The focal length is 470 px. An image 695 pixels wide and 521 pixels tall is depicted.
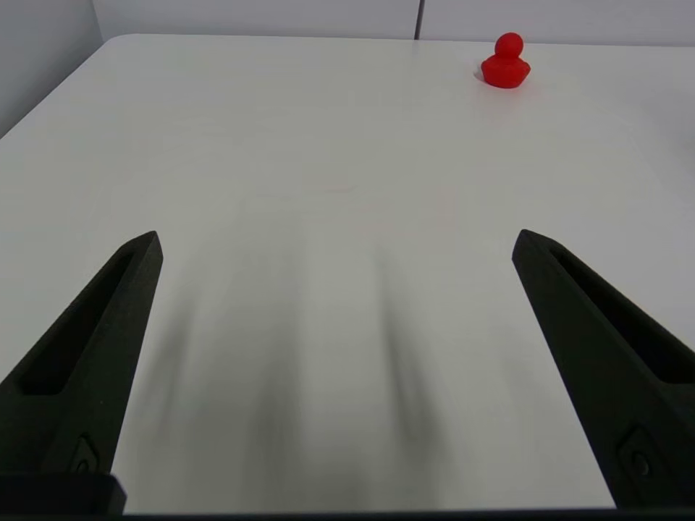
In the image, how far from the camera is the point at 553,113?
44.4cm

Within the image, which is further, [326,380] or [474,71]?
[474,71]

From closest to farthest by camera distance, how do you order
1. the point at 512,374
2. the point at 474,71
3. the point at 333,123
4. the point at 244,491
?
the point at 244,491
the point at 512,374
the point at 333,123
the point at 474,71

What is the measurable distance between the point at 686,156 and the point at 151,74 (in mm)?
491

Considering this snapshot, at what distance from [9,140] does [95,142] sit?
0.071m

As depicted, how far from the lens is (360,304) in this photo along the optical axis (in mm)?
247

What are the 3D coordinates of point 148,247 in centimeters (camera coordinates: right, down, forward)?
(-4.8, -0.3, 10.9)

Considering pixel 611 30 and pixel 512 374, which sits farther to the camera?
pixel 611 30

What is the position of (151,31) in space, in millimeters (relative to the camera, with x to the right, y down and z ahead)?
(-246, -287, 567)

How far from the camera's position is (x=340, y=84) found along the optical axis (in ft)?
1.547

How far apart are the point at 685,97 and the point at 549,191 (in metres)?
0.266

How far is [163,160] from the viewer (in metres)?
0.344

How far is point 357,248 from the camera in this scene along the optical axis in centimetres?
28.1

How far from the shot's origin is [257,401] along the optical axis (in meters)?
0.199

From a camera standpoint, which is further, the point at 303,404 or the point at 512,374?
the point at 512,374

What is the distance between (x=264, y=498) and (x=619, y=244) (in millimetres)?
257

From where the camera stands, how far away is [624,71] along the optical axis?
54.0cm

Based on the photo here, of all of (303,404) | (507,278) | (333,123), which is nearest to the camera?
(303,404)

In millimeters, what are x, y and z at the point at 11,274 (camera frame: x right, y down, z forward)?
(-187, 8, 243)

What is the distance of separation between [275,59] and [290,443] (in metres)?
0.450

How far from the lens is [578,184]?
351 millimetres

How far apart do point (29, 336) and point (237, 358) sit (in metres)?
0.104

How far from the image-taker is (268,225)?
29.2 centimetres
